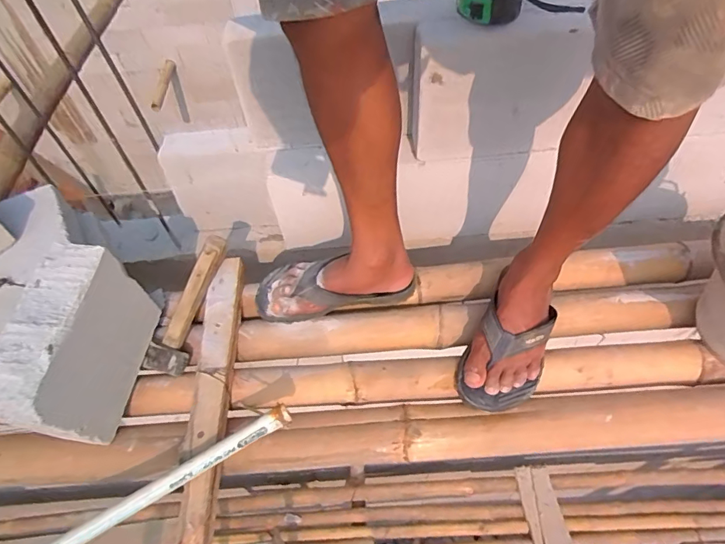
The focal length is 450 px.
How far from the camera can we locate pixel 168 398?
684 mm

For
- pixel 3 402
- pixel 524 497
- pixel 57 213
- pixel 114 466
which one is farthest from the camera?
pixel 524 497

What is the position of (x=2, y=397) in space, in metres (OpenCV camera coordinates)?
(-0.385, 0.134, 0.478)

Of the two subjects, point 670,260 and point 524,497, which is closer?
point 670,260

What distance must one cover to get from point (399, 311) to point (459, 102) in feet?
1.096

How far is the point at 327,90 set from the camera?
0.478 meters

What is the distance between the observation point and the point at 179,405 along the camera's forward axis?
27.23 inches

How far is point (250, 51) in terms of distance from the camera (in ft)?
2.274

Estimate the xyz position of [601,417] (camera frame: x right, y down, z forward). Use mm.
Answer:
(323, 196, 613)

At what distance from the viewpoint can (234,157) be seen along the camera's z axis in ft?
2.800

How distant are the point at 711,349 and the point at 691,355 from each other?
0.090 ft

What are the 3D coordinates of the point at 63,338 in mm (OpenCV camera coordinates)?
(-341, 76, 514)

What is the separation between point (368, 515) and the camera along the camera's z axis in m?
1.948

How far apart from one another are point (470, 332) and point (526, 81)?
0.384 metres

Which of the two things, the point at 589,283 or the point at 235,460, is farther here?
the point at 589,283

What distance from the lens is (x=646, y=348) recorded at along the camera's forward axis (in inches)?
26.25

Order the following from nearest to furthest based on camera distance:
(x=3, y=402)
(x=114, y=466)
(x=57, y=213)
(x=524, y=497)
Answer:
1. (x=3, y=402)
2. (x=114, y=466)
3. (x=57, y=213)
4. (x=524, y=497)

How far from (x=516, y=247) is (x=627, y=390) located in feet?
1.268

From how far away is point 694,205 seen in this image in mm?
893

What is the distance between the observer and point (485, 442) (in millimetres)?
611

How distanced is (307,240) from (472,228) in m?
0.338

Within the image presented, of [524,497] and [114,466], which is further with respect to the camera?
[524,497]
